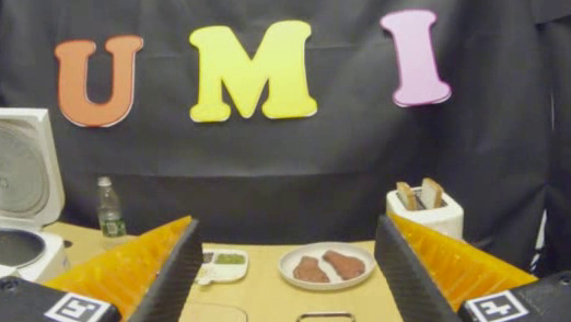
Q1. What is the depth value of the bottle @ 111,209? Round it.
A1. 30 inches

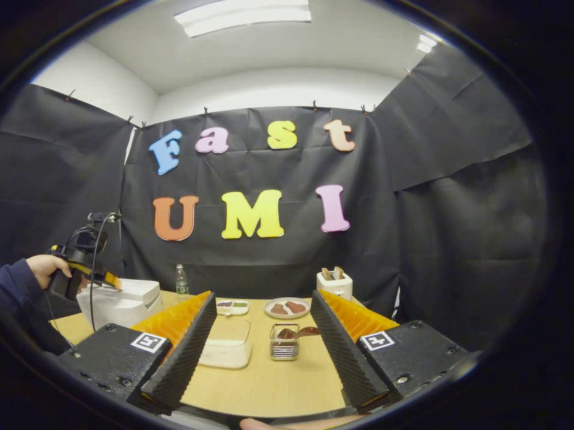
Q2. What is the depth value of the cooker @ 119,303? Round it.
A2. 11 inches

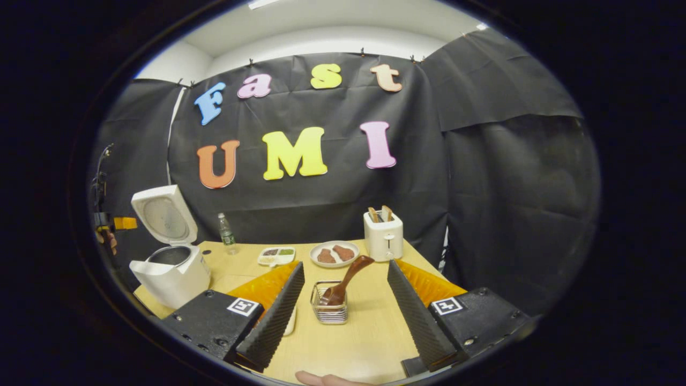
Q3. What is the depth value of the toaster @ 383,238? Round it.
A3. 22 inches

